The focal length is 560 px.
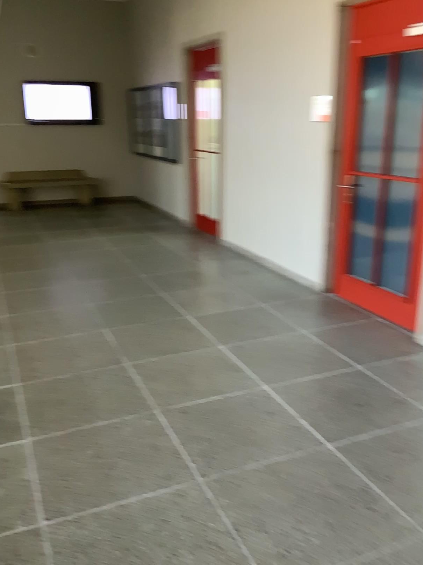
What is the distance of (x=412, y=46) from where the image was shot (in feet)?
12.5

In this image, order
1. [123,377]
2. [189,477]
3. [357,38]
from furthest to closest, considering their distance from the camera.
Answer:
[357,38]
[123,377]
[189,477]

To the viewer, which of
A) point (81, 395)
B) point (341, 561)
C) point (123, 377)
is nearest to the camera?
point (341, 561)

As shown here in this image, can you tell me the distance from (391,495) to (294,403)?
0.87 m

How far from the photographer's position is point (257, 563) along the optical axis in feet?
6.66

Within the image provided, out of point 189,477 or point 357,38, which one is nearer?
point 189,477

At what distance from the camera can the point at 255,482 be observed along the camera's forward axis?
8.15ft

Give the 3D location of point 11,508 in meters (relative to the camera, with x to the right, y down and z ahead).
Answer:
(-0.84, 0.95, 2.34)

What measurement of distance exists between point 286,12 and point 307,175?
1.37 m

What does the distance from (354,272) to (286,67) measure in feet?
6.18

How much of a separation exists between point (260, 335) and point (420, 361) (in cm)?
113

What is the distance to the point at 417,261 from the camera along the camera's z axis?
3.83m

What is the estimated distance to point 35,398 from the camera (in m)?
3.24

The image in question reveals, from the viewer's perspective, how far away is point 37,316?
4.52 meters

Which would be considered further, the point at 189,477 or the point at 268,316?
the point at 268,316

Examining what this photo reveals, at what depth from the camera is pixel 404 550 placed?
2.08 m

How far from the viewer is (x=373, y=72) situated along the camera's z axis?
14.3 feet

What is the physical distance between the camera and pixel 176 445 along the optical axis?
2.77 m

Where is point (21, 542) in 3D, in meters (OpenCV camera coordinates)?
(-0.73, 1.00, 2.15)

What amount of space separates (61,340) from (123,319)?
0.57 metres

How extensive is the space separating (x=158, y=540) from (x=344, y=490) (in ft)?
2.75

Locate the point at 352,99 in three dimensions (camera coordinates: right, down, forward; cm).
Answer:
(114, -148, 450)
